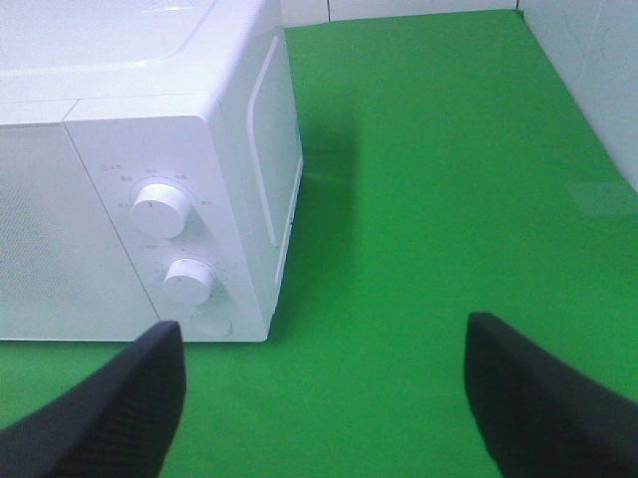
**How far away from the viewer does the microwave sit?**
0.322 m

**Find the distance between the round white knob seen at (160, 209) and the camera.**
0.329 m

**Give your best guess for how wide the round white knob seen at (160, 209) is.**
0.034 m

